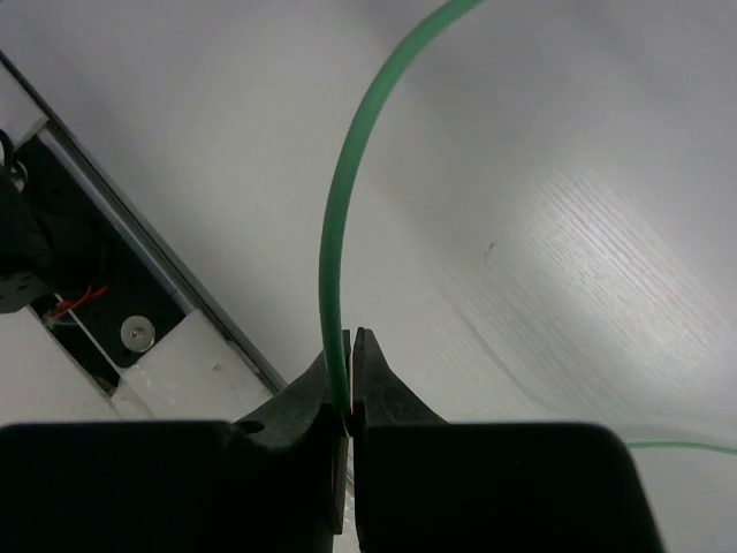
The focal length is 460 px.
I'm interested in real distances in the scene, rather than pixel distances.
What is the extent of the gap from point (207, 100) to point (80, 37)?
0.124 meters

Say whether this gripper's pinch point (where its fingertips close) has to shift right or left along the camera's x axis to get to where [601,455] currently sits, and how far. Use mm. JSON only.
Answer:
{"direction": "right", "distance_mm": 22}

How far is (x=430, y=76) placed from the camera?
0.339m

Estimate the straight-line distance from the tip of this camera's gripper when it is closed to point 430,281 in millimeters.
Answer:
201

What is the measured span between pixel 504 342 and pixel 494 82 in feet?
0.633

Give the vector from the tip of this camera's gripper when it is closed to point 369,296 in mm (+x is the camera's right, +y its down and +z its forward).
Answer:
(4, -6, 200)

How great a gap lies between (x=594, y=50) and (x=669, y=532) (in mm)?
355

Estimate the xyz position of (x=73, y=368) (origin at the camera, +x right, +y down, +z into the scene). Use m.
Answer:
(-0.251, 0.075, 0.381)

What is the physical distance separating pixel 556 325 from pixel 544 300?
0.021 metres

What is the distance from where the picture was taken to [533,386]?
1.105 ft

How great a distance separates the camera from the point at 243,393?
361 millimetres

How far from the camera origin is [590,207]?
0.329 meters

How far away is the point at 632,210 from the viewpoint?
0.326 m

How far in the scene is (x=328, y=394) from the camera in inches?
3.64

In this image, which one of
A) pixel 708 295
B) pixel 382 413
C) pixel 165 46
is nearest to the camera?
pixel 382 413

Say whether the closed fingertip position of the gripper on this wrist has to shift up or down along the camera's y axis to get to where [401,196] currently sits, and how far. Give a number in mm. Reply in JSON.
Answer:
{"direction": "up", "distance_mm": 82}

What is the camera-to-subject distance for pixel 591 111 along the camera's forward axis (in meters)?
0.327

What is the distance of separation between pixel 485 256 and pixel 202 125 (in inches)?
9.62

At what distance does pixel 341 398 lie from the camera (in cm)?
9.1

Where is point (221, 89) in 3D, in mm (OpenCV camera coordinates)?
(-118, -151, 358)

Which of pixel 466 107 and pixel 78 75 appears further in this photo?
pixel 78 75

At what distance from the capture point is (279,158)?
13.93 inches

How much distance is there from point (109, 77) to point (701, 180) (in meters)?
0.461

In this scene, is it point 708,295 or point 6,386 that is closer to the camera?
point 708,295

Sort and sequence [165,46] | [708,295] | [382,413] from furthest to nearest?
[165,46]
[708,295]
[382,413]

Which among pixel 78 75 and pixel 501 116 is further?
pixel 78 75

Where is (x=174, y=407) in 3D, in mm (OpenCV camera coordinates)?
(-160, 104, 368)
